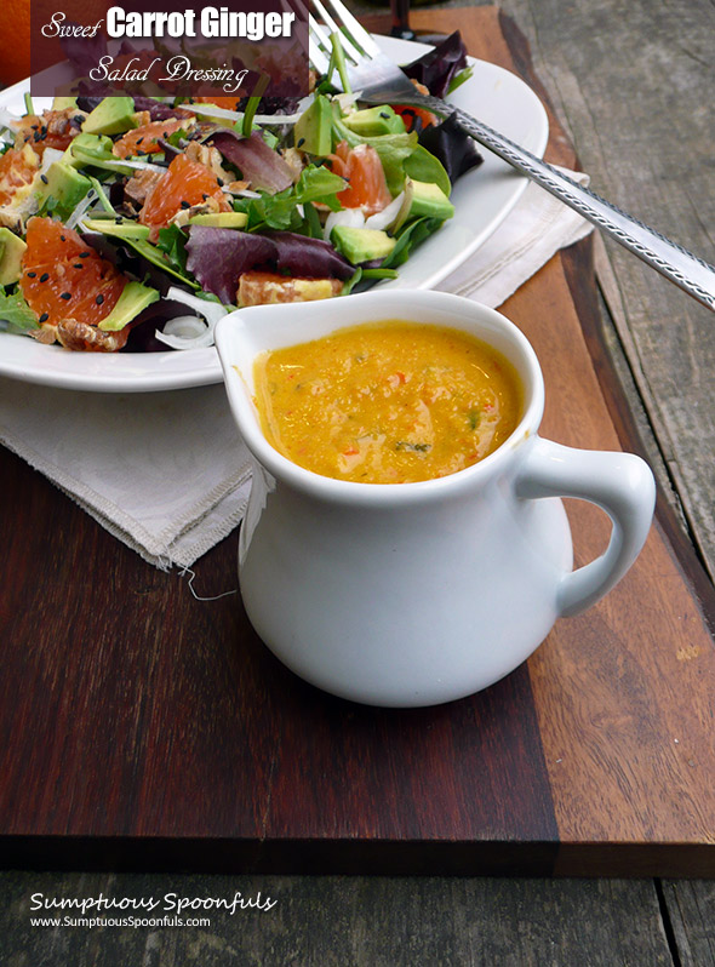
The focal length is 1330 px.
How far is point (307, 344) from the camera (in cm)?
36.0
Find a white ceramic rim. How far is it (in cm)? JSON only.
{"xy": [373, 314], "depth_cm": 36.1}
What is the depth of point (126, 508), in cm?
42.9
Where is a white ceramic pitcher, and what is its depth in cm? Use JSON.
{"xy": [423, 538], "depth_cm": 32.5}
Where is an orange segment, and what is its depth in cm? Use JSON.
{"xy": [67, 275], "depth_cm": 48.2}
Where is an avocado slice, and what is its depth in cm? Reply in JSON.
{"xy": [118, 228], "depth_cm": 48.4}
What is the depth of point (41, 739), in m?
0.371
